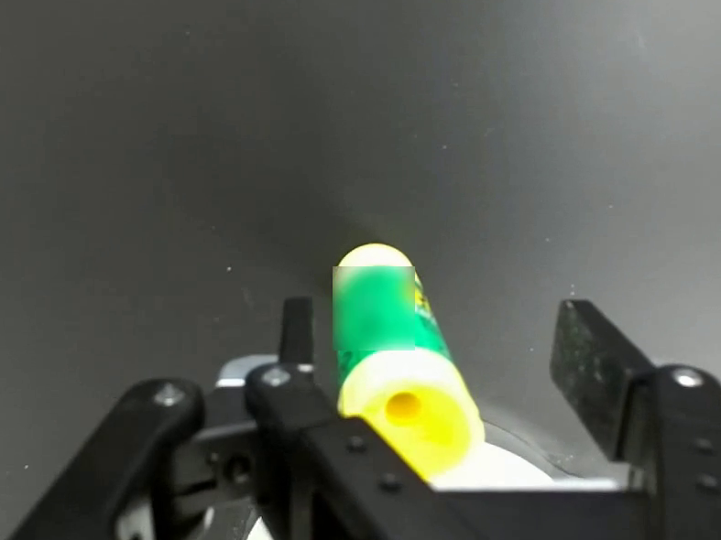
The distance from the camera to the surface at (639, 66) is 24 cm.
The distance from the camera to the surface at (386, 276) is 21 cm.
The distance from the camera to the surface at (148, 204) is 24 cm.
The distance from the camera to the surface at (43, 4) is 22 cm.
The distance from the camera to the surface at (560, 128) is 24 cm.
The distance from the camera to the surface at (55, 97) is 23 cm.
